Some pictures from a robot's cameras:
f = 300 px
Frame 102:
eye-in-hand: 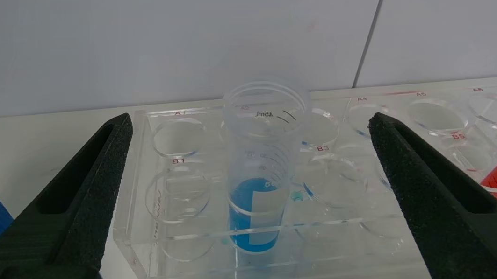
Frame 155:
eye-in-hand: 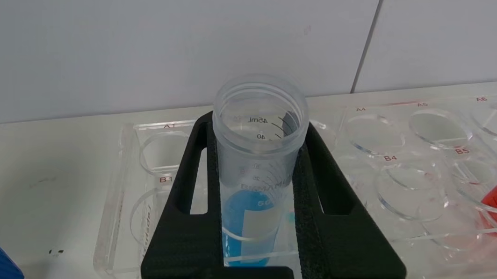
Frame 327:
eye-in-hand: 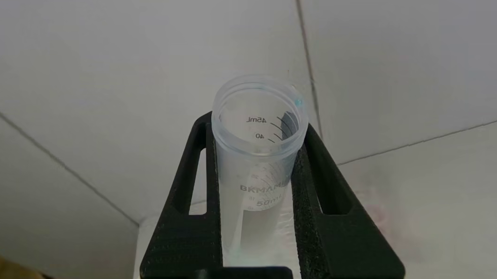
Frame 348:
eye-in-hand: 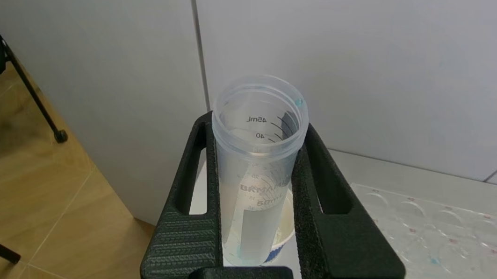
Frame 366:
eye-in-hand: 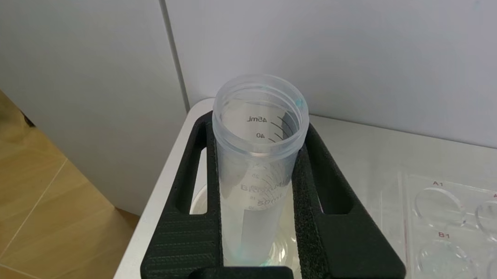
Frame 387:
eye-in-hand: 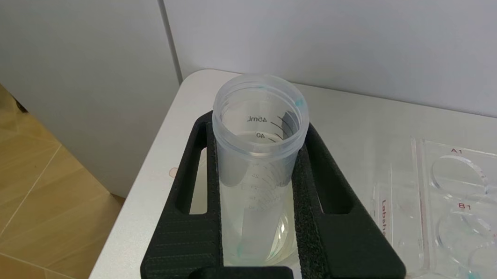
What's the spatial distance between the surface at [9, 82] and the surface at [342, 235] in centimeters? Roughly 69.0 centimeters.
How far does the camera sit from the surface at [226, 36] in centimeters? Depth: 29.0 centimeters.
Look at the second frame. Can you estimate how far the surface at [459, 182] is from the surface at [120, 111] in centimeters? Straight line: 29.6 centimeters.
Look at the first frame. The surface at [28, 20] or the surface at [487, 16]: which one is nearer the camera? Closer: the surface at [28, 20]
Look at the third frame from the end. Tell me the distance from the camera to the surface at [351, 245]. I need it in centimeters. About 7.3 centimeters.
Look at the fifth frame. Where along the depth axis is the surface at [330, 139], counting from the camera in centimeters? About 32.4 centimeters from the camera.
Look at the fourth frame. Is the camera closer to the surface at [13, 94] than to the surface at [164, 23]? No
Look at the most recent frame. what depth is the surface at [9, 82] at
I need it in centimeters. Estimated at 54.5 centimeters.
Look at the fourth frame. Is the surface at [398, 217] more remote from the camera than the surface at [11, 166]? No
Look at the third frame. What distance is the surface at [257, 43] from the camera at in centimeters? That's 35.3 centimeters.
